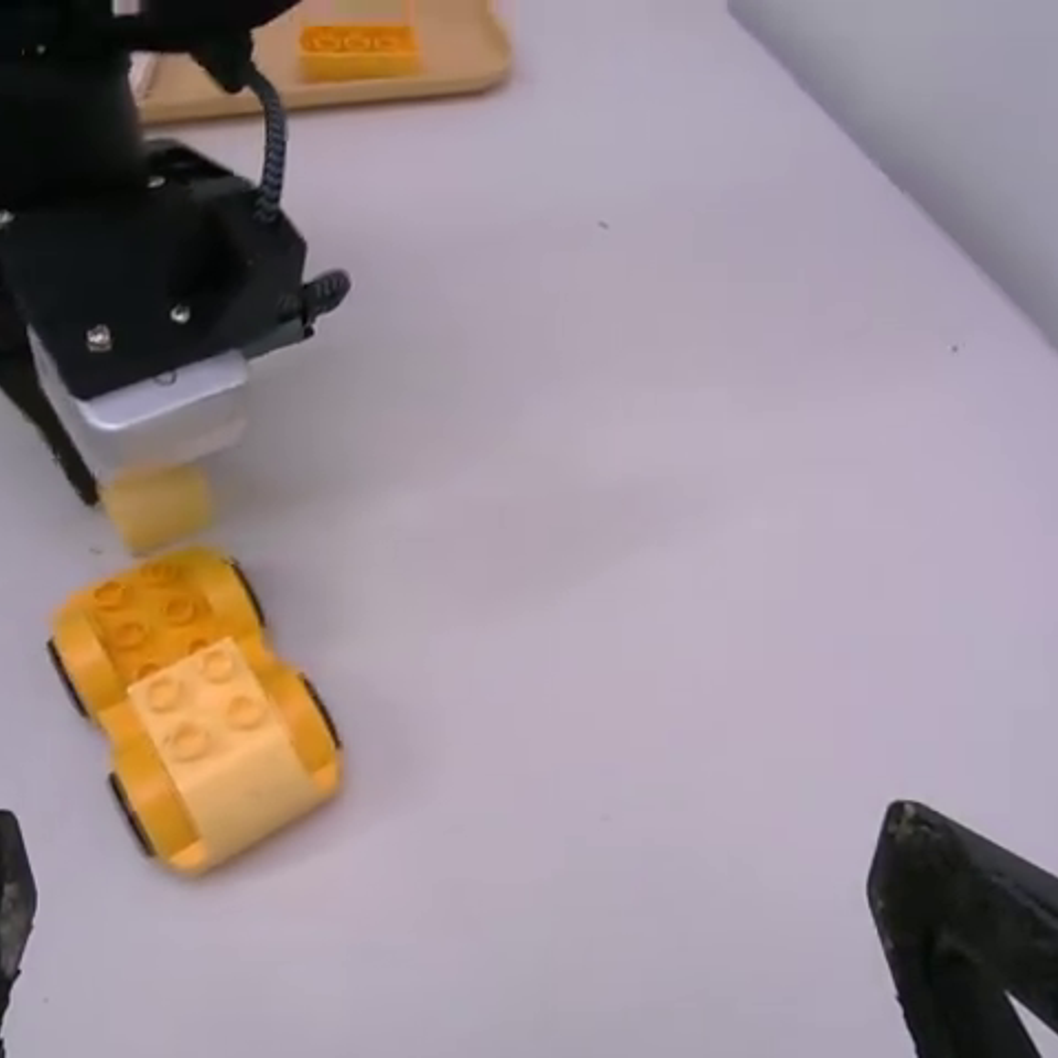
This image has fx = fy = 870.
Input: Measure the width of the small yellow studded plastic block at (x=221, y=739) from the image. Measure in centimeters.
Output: Looks like 5.6 centimeters.
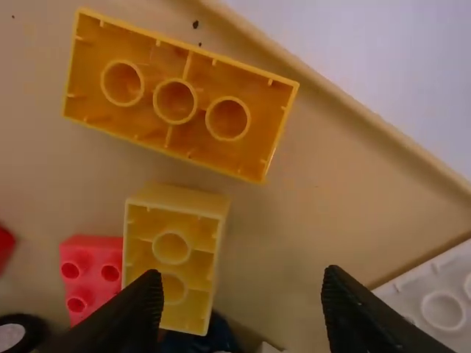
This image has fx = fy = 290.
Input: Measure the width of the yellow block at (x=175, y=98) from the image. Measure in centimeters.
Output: Looks like 3.1 centimeters.
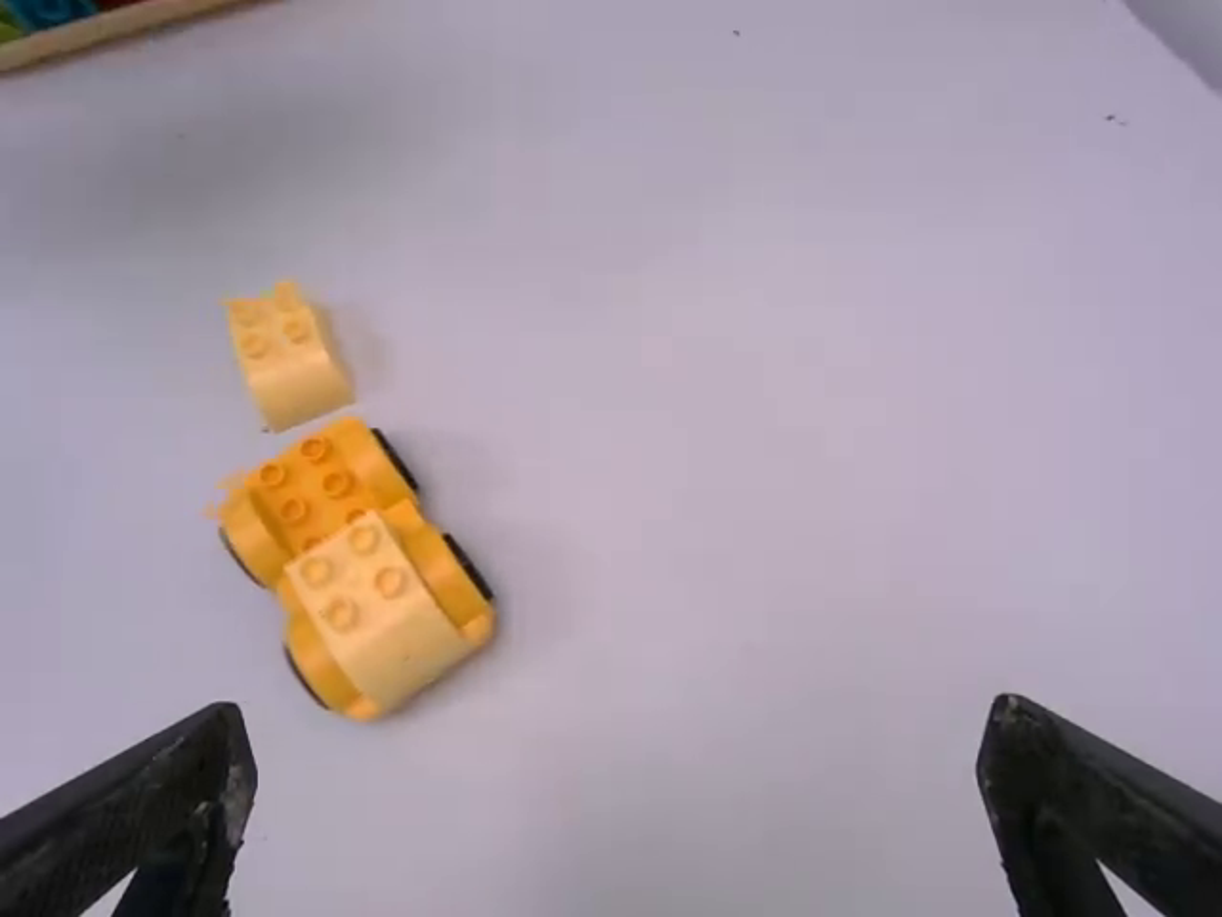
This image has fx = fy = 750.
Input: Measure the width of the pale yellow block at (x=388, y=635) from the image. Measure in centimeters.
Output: Looks like 3.2 centimeters.
